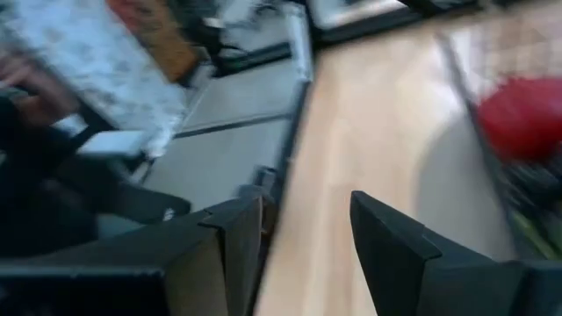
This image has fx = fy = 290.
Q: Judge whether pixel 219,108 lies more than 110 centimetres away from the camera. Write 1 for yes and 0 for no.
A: 1
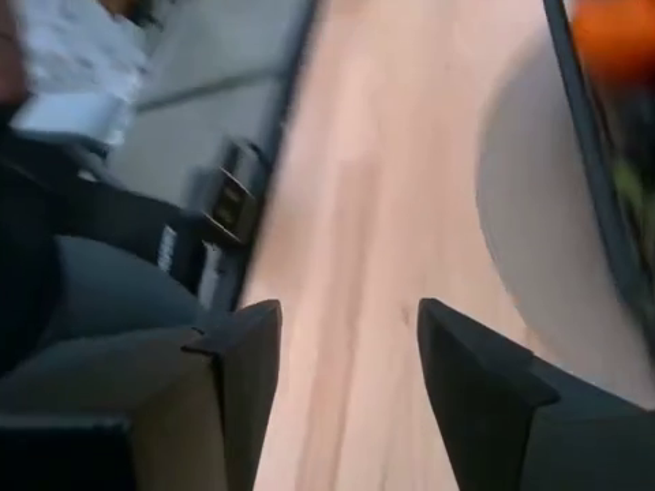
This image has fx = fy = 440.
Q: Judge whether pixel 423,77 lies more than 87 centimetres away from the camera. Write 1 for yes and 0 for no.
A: 0
